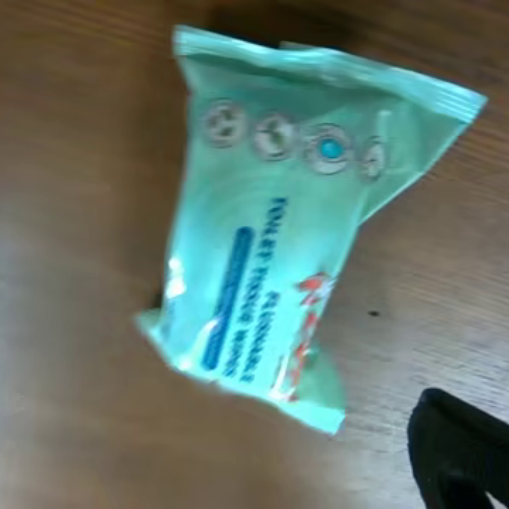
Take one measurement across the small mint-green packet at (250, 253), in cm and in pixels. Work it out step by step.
True size: about 10.6 cm
Endpoints: (198, 378), (336, 51)
Size in the image = sqrt((336 - 198)^2 + (378 - 51)^2) = 355 px
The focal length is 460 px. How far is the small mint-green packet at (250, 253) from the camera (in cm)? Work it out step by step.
Distance from the camera = focal length * true size / size in the image = 460 * 10.6 / 355 = 13.7 cm
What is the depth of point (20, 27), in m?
0.155
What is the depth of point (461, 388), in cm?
19.1
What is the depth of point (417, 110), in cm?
12.5
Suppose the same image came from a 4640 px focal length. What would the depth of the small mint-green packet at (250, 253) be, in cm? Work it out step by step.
Distance from the camera = focal length * true size / size in the image = 4640 * 10.6 / 355 = 138.5 cm
